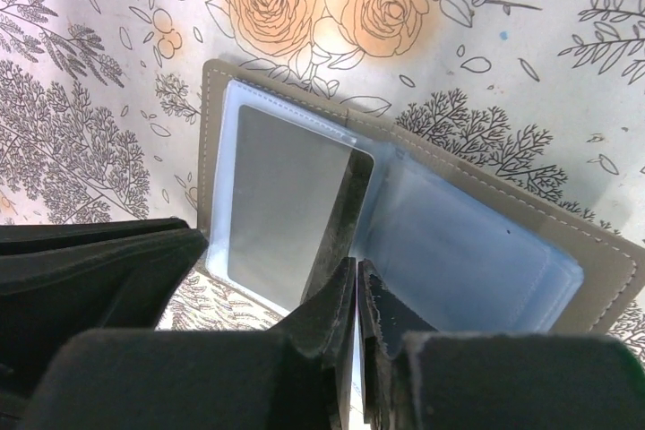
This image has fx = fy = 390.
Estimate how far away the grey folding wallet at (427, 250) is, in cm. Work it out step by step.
Real size ≈ 17.4 cm
Edge pixels: (199, 166), (615, 319)
Size in the image = √((615 - 199)² + (319 - 166)²) = 443 px
Depth = focal length × real size / size in the image = 390 × 17.4 / 443 = 15.3 cm
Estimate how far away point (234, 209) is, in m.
0.170
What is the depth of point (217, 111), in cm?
15.8
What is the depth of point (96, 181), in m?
0.202
